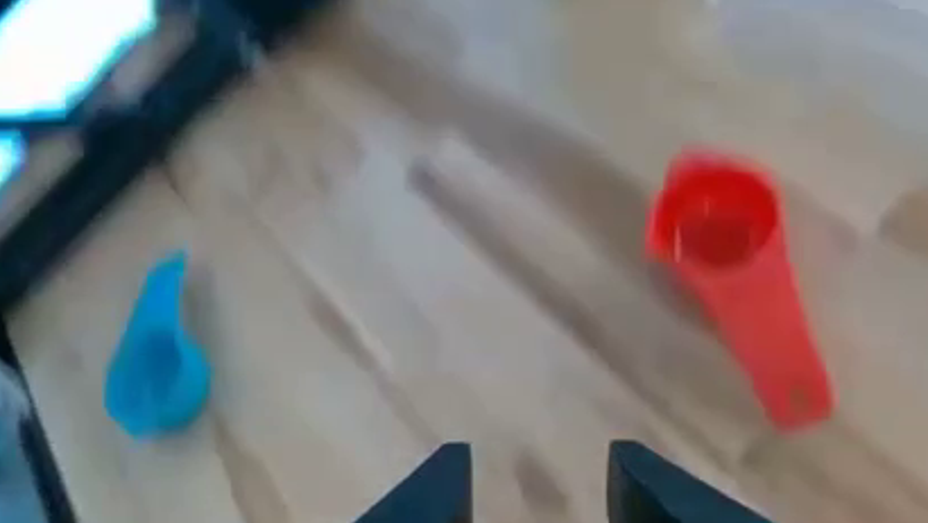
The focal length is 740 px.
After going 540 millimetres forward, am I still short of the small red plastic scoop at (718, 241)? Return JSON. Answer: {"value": false}
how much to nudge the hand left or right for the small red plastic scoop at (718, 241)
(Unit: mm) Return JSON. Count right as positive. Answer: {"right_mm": 109}
